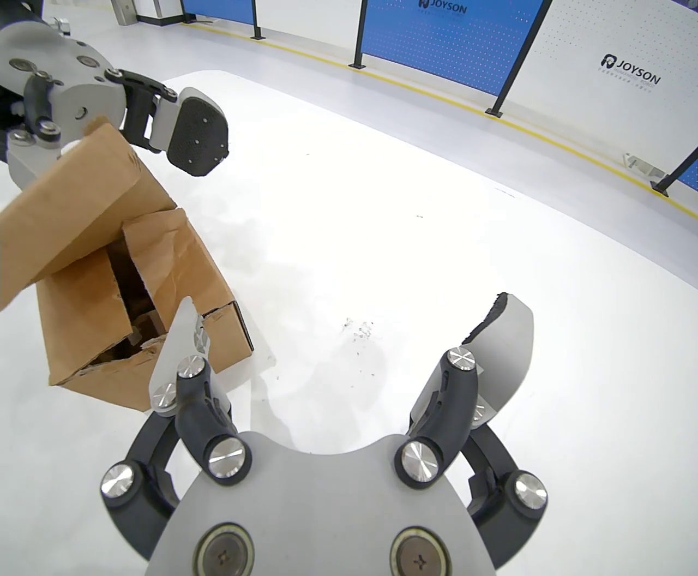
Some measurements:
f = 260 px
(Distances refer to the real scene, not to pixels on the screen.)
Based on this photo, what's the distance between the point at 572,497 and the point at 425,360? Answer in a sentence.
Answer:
As the crow flies, the point at 572,497 to the point at 425,360 is 13.1 centimeters.
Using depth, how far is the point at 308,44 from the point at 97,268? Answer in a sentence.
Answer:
The straight-line distance between the point at 308,44 and the point at 97,268 is 351.4 centimeters.
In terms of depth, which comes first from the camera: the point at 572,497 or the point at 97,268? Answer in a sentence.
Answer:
Of the point at 572,497 and the point at 97,268, the shallower in depth is the point at 97,268.
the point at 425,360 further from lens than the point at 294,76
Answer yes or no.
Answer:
no
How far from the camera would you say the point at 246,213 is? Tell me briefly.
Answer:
The camera depth at the point at 246,213 is 28.8 centimeters.
